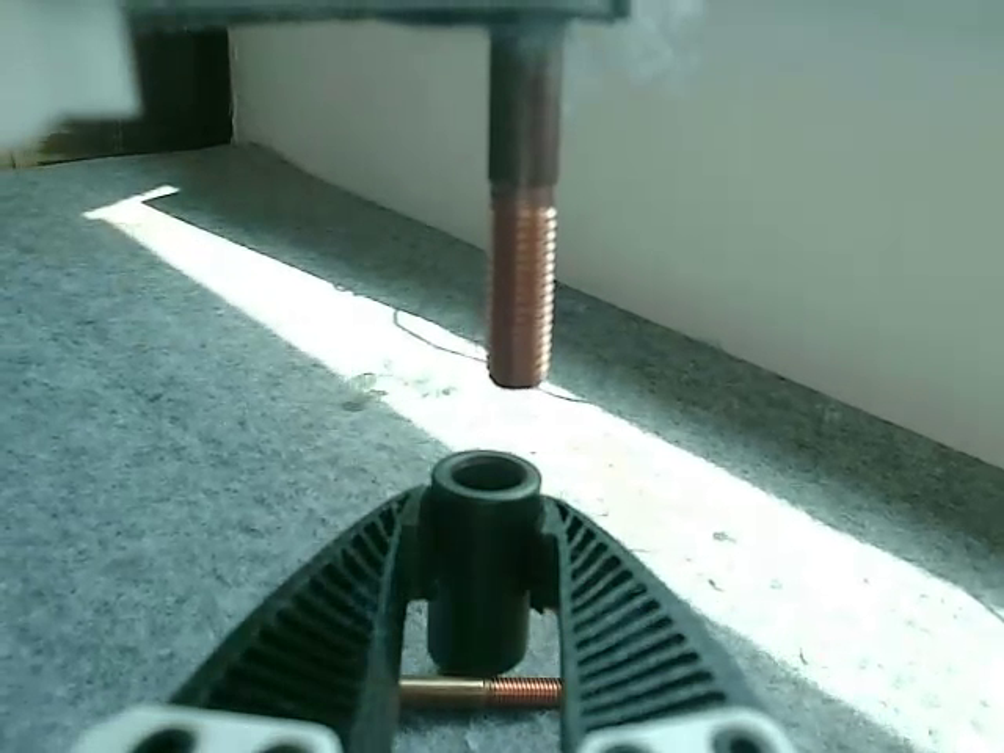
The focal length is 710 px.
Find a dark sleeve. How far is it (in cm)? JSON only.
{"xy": [483, 549], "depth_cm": 11.7}
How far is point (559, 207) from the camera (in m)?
0.521
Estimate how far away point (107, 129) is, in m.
0.637
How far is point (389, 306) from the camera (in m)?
0.465
